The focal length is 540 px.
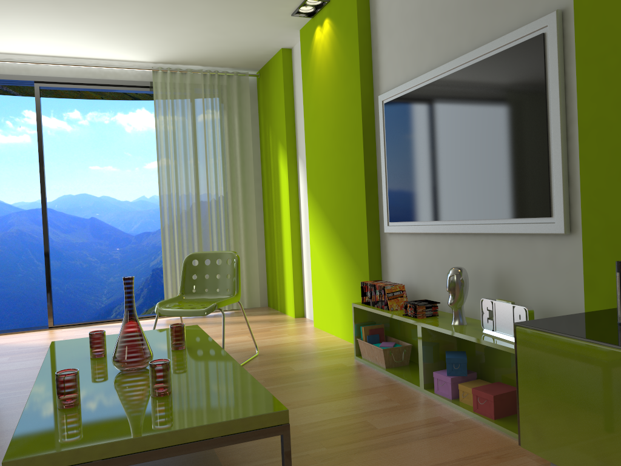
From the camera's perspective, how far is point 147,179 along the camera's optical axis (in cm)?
1149

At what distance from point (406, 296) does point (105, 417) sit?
2.04 m

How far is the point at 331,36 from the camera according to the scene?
13.6 feet

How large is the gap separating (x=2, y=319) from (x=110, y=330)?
6770 mm

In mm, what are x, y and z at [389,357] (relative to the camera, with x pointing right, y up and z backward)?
(481, -763, -3293)

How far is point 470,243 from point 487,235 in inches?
5.6

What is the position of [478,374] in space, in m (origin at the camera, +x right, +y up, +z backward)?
(0.88, -0.75, -2.83)

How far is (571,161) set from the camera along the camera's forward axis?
2.25 metres

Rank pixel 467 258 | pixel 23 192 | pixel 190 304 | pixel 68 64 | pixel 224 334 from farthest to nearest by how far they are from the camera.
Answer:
pixel 23 192
pixel 68 64
pixel 190 304
pixel 224 334
pixel 467 258

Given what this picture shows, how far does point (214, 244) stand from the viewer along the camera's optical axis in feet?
18.9

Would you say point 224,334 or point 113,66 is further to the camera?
point 113,66

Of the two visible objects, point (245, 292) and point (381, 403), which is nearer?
point (381, 403)

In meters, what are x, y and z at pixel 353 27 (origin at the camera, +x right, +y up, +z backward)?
(0.30, 1.46, -3.80)

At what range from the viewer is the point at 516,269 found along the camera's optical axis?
8.47ft

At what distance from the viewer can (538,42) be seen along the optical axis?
234cm

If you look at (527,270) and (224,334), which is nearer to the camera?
(527,270)

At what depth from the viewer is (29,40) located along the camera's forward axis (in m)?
4.69

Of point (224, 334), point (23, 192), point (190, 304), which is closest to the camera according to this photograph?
point (224, 334)

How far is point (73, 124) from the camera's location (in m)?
11.0

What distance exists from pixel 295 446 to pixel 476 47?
212cm

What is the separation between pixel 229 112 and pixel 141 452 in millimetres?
4685

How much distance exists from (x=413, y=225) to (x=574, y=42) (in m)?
1.43

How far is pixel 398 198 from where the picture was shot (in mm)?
3496
